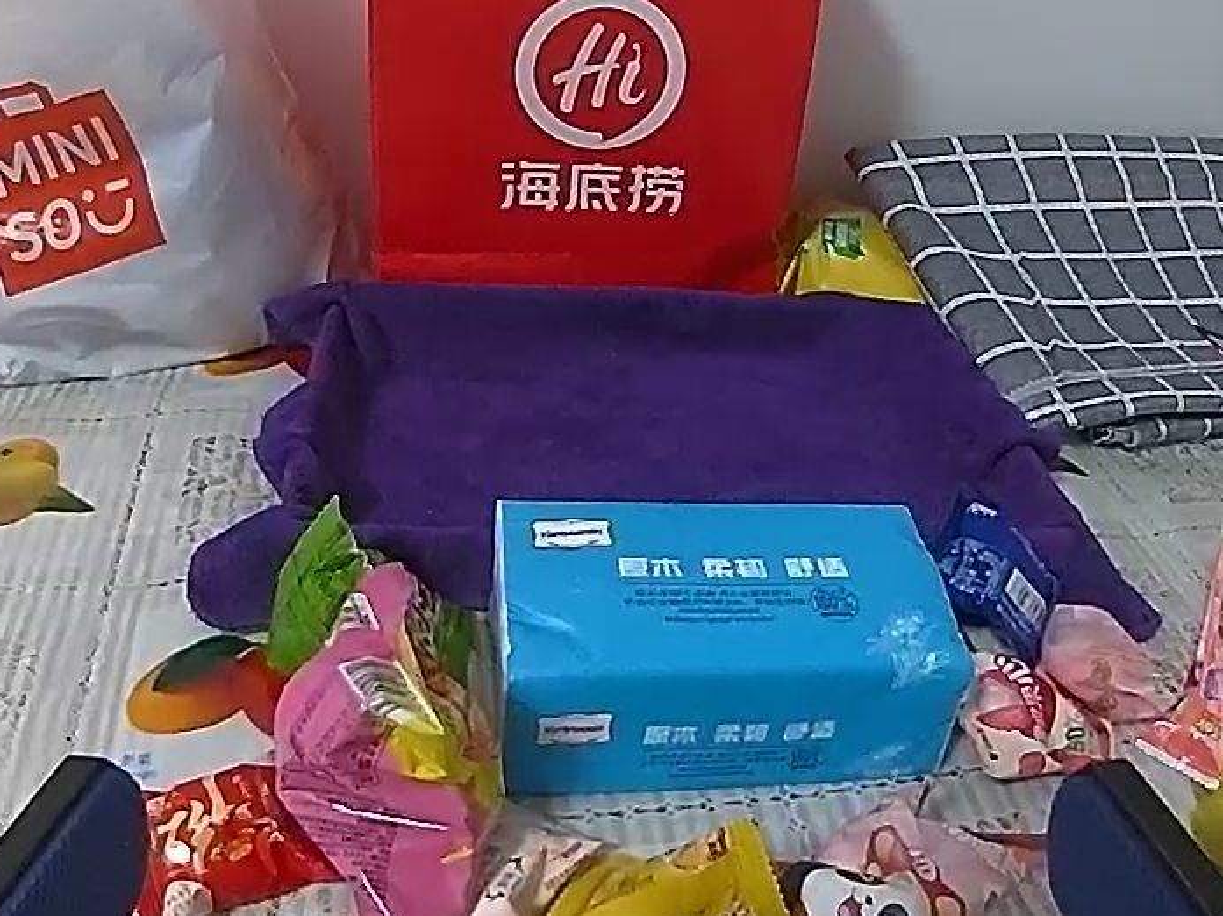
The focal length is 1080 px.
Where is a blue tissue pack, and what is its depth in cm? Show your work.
Location: (683, 646)
Edge pixels: (498, 649), (958, 632)
Size in pixels = √((958 − 498)² + (649 − 632)²) = 460 px
True size ≈ 15.0 cm
Depth = focal length × true size / size in pixels = 1080 × 15.0 / 460 = 35.2 cm
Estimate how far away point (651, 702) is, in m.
0.327
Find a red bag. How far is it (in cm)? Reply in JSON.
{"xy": [595, 13], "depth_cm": 49.1}
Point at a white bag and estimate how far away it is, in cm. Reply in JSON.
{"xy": [50, 107], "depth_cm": 43.2}
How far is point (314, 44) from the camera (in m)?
0.575
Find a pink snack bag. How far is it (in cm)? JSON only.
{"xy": [379, 741], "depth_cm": 27.7}
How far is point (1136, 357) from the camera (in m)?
0.573
